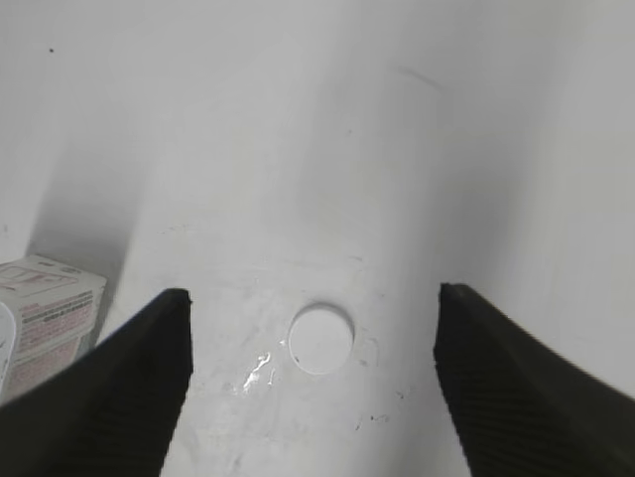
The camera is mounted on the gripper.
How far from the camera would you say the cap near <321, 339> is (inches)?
11.5 in
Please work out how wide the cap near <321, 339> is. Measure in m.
0.039 m
